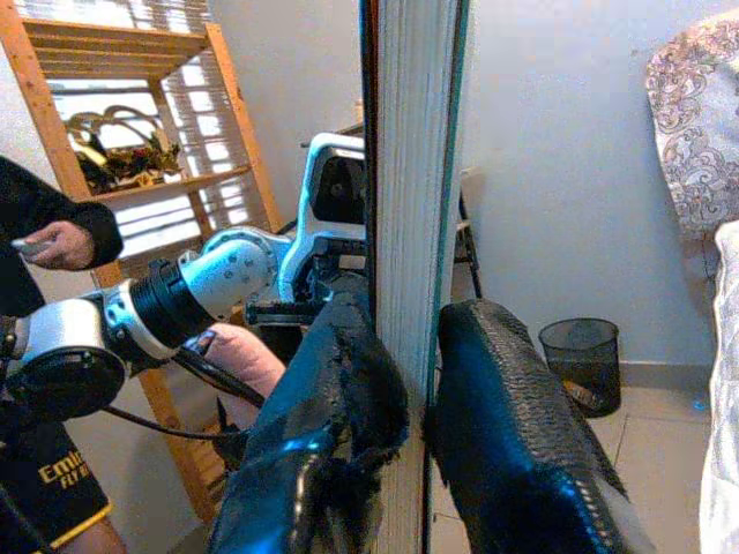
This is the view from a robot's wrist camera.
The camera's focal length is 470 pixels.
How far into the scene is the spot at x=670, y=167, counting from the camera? 1061 mm
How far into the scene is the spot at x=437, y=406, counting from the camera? 78 mm
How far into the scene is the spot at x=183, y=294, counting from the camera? 326 mm
